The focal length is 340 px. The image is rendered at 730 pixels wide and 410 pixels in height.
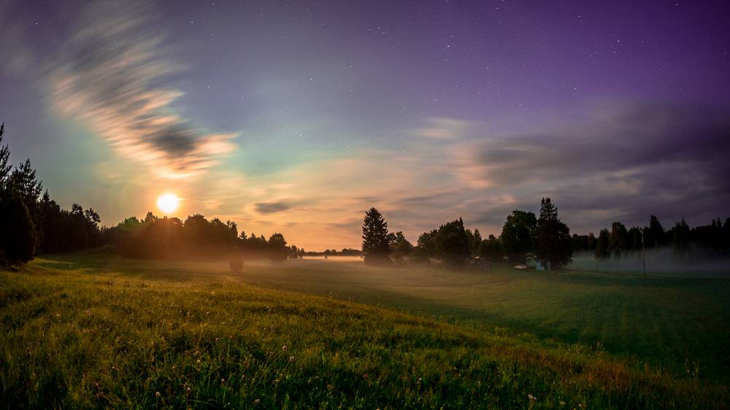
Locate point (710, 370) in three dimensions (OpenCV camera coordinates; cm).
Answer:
(1856, 892, 1830)

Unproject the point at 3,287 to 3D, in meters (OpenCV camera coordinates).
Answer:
(-13.08, 2.97, 12.32)

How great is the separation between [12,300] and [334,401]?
12607 millimetres

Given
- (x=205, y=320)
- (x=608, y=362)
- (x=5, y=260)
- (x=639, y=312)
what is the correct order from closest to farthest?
(x=205, y=320), (x=608, y=362), (x=5, y=260), (x=639, y=312)

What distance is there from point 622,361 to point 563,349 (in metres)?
2.08

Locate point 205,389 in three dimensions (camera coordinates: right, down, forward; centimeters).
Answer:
(-185, 214, 394)

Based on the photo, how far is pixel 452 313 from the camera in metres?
31.6

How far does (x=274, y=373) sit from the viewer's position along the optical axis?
4797 millimetres

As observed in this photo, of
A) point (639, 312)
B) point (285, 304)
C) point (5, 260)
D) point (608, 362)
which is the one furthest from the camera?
point (639, 312)

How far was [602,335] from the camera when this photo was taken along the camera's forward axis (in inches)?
1024

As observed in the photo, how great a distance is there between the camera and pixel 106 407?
3.68 metres

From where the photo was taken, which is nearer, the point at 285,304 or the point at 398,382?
the point at 398,382

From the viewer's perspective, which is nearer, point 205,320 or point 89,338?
point 89,338

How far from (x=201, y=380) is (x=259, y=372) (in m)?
0.77

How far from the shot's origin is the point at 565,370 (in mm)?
8023

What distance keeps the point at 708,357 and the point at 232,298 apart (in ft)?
92.8

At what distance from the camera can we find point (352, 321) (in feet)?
38.0

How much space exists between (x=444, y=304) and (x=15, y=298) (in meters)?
34.9

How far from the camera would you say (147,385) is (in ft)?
13.6

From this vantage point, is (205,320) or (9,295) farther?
(9,295)

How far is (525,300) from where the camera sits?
147ft

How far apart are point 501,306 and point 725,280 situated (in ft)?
221

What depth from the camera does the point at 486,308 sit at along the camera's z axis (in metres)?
36.4
